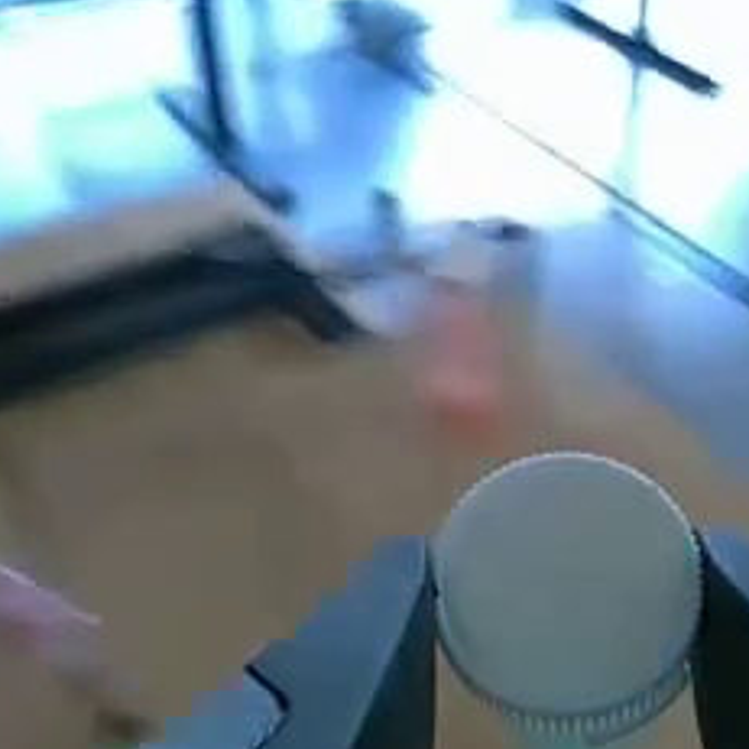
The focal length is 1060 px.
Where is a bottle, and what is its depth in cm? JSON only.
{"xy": [562, 607], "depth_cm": 9.6}
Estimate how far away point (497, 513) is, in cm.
10.1
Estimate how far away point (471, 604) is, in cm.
9.7
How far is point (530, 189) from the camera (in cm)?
251.2
